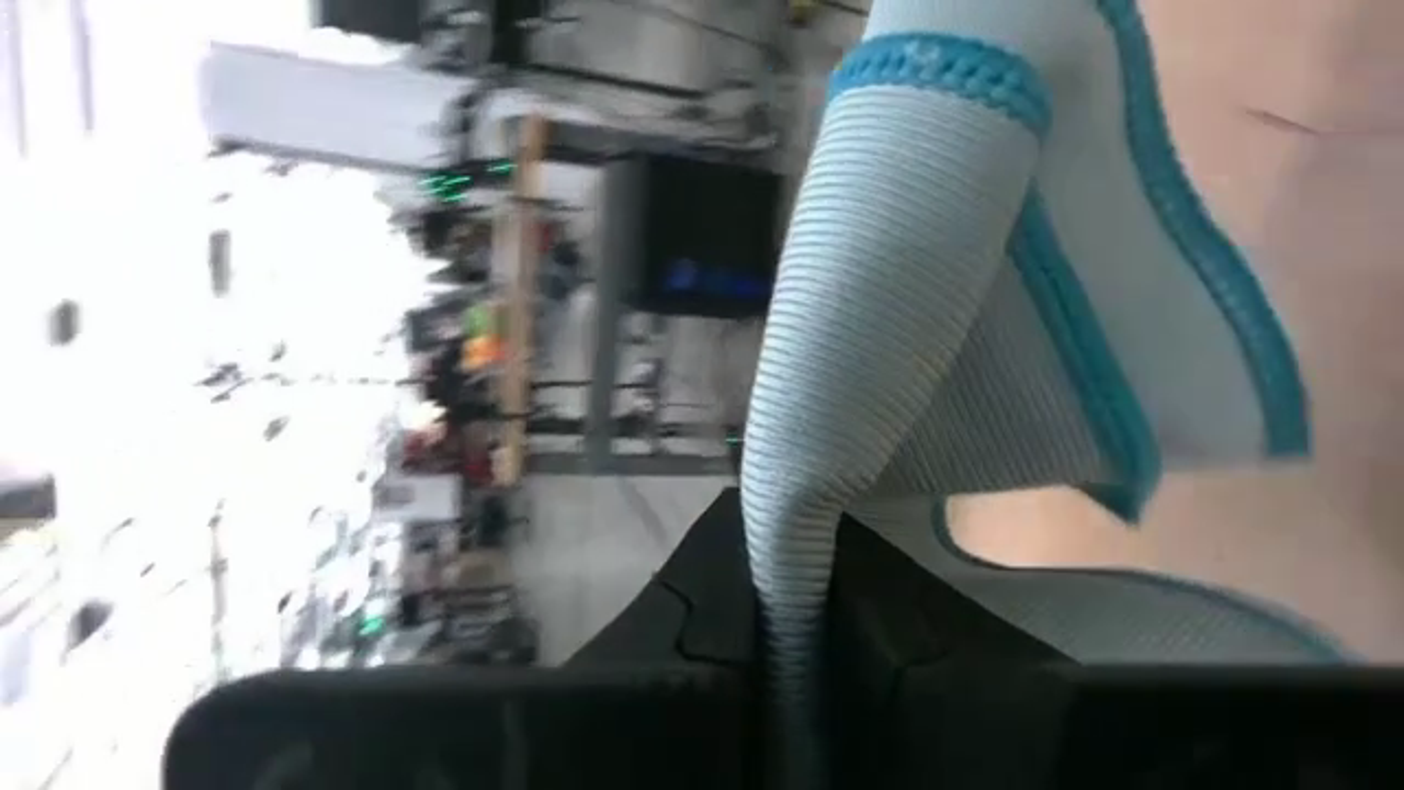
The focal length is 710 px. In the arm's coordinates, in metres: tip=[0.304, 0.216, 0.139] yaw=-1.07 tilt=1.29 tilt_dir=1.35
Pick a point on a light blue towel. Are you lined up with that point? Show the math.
Light blue towel: at (793, 576)
Spot straight below the gripper: (1358, 559)
Error right in the picture ~ 0.026 m (as if seen from straight overhead; perspective puts the point's pixel left of the landing spot)
Error up in the picture ~ -0.009 m
Picture right, in the arm's axes = (cos(yaw), sin(yaw)) = (cos(-1.07), sin(-1.07)) = (0.480, -0.877)
Picture up, in the arm's axes = (-sin(yaw), cos(yaw)) = (0.877, 0.480)
Move = error right * picture right + error up * picture up = 0.026 * (0.480, -0.877) + (-0.009) * (0.877, 0.480) = (0.005, -0.027) m
Goal = tip + move = (0.304, 0.216) + (0.005, -0.027) = (0.309, 0.189) m
Length of the move = sqrt(0.005**2 + (-0.027)**2) = 0.027 m
Lined up (within 0.02 m)? 0.027 >= 0.02, so no
